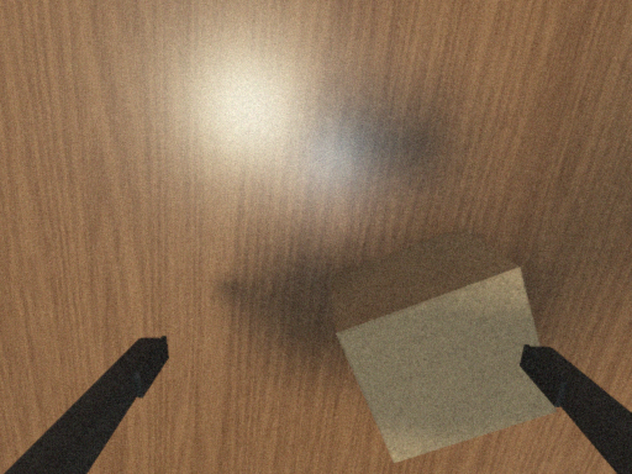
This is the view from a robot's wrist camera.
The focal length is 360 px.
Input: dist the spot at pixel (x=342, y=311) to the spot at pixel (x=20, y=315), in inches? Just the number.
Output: 6
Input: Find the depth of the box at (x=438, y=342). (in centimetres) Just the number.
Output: 12
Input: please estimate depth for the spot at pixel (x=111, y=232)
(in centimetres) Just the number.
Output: 15
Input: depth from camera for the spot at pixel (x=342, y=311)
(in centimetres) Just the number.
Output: 13
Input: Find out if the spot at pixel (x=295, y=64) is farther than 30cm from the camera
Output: no
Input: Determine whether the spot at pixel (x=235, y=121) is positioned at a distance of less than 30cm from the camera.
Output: yes
